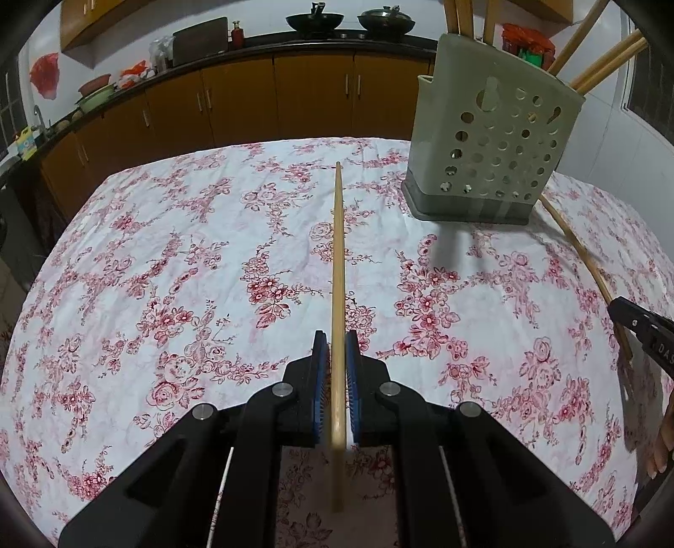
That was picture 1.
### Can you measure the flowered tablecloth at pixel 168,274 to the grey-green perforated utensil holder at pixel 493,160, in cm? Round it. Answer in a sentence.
The direct distance between the flowered tablecloth at pixel 168,274 and the grey-green perforated utensil holder at pixel 493,160 works out to 25 centimeters.

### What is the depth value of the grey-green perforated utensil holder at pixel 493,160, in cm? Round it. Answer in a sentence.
From the lens, the grey-green perforated utensil holder at pixel 493,160 is about 15 centimeters away.

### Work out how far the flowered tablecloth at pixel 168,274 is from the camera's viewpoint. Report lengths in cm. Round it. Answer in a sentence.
The distance from the camera to the flowered tablecloth at pixel 168,274 is 16 centimeters.

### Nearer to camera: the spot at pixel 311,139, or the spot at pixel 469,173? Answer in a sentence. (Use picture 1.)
Between the spot at pixel 311,139 and the spot at pixel 469,173, the lens is nearest to the spot at pixel 469,173.

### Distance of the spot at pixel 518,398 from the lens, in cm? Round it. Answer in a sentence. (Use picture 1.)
The spot at pixel 518,398 appears at a camera distance of 11 centimeters.

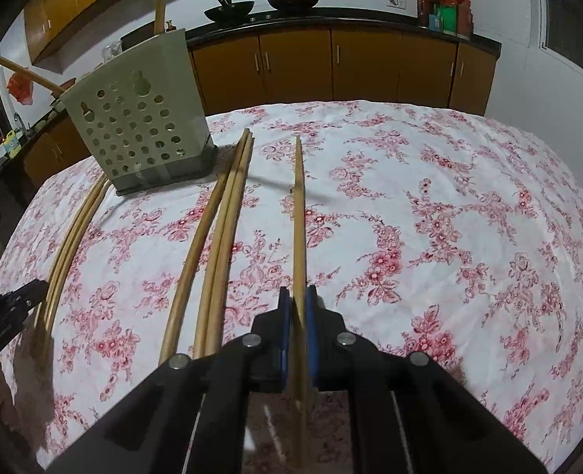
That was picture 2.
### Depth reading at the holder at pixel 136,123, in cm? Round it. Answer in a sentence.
The holder at pixel 136,123 has a depth from the camera of 16 centimeters.

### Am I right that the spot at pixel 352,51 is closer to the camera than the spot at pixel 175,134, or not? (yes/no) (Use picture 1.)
Yes

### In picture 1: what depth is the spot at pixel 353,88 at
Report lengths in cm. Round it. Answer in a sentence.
Along the camera's viewing axis, the spot at pixel 353,88 is 103 centimeters out.

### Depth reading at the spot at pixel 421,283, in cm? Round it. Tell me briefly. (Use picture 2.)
The spot at pixel 421,283 sits 13 centimeters from the camera.

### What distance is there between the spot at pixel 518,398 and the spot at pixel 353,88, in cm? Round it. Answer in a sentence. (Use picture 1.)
The vector from the spot at pixel 518,398 to the spot at pixel 353,88 has a length of 134 centimeters.

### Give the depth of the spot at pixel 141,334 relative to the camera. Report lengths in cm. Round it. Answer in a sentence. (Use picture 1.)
The distance from the camera to the spot at pixel 141,334 is 13 centimeters.

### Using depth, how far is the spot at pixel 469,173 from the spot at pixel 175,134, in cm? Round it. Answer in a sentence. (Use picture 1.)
The actual distance between the spot at pixel 469,173 and the spot at pixel 175,134 is close to 155 centimeters.

